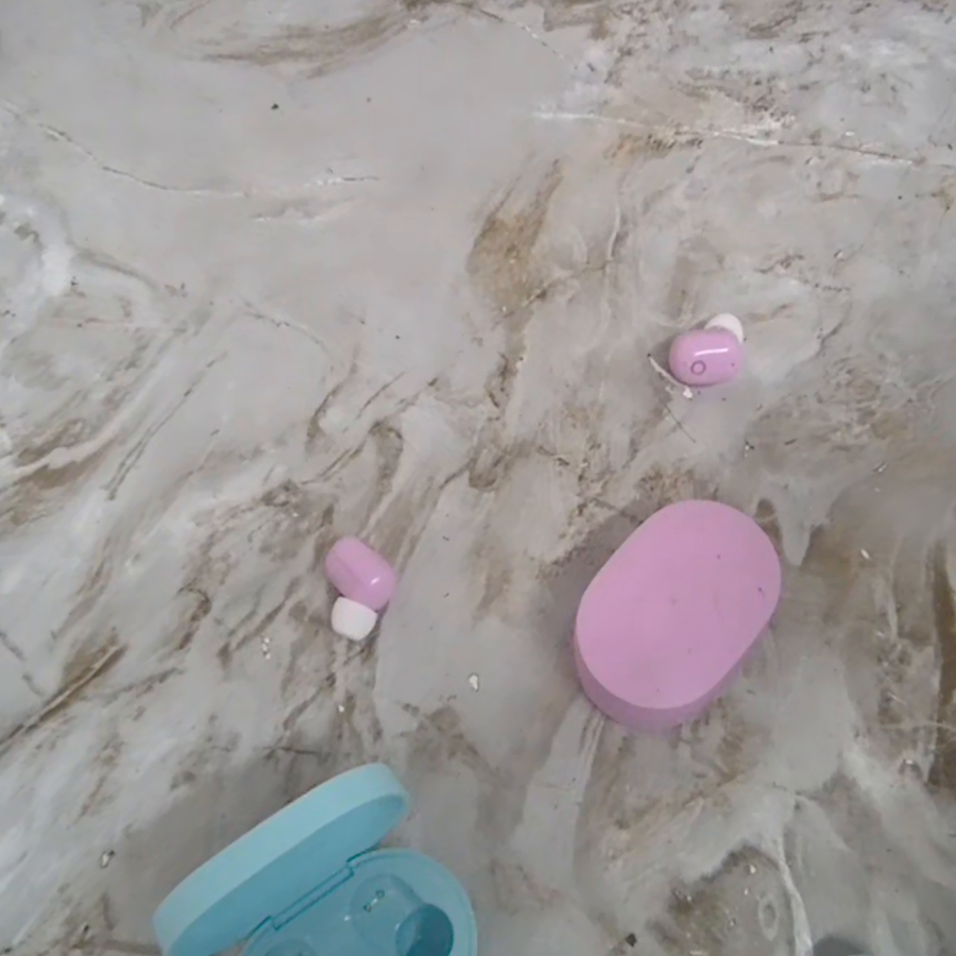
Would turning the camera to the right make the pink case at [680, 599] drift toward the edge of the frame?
no
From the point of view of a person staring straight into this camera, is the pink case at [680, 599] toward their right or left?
left
